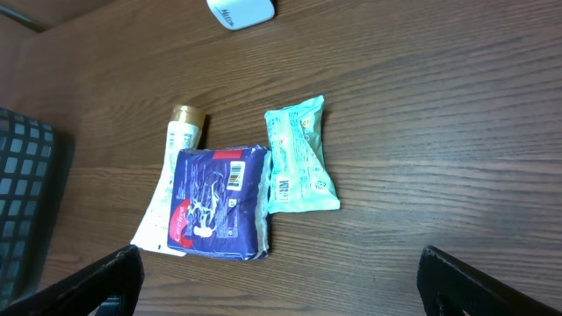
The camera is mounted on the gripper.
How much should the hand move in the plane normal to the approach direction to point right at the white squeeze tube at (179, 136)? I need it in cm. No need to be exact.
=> left by 14 cm; down by 7 cm
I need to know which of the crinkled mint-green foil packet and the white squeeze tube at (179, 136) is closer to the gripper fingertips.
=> the crinkled mint-green foil packet
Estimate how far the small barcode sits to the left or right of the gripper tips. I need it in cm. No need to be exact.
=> left by 5 cm
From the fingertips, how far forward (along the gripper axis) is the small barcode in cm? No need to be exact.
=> 21 cm
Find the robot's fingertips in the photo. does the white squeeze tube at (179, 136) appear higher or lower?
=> higher
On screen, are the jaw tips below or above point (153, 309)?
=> above
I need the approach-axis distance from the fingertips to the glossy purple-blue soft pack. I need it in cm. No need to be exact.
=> 20 cm
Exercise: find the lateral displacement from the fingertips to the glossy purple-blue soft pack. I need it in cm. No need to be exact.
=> left by 7 cm
